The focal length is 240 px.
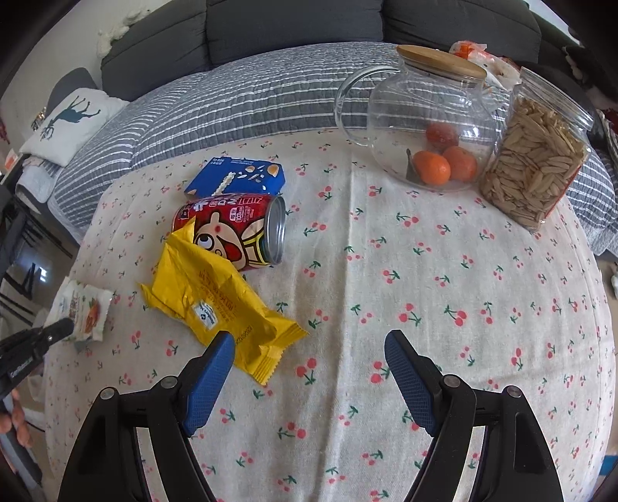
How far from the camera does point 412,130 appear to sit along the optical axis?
167mm

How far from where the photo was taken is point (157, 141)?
1.004 ft

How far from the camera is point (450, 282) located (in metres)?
0.154

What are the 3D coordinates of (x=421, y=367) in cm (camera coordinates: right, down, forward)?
(4.2, 3.6, 7.8)

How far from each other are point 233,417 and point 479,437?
16.7cm

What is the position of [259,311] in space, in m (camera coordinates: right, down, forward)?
(-0.027, 0.021, 0.124)

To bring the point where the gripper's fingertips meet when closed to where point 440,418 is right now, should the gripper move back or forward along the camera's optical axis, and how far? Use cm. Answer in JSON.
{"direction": "back", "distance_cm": 7.3}

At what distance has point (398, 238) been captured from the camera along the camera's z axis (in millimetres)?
176

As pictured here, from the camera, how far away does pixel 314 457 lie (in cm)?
11.1

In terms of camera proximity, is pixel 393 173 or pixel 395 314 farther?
pixel 393 173

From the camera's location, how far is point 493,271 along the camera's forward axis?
0.500 ft

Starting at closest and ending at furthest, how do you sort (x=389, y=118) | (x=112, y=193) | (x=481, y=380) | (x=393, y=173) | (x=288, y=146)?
(x=481, y=380), (x=389, y=118), (x=393, y=173), (x=288, y=146), (x=112, y=193)

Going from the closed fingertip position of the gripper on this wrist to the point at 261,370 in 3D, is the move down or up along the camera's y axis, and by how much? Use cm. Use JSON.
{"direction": "down", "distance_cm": 2.6}

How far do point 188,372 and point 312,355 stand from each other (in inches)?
3.33

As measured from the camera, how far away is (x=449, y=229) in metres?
0.174

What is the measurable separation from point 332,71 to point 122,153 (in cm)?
42.6

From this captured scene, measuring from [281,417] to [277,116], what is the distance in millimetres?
331

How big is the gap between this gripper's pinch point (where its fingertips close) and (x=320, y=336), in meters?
0.021

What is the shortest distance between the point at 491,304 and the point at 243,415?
0.194 meters

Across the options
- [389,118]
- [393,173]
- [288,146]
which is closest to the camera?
[389,118]

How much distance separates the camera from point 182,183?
0.256 meters

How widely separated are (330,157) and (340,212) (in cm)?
7.9

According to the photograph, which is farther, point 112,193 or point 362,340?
point 112,193

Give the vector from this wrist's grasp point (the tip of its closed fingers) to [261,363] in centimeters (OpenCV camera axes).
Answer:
(-3.1, 2.0, 0.9)

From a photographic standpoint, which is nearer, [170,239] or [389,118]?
[170,239]

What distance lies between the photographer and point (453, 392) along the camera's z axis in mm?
62

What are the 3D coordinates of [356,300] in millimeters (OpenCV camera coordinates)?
(31, 19, 156)
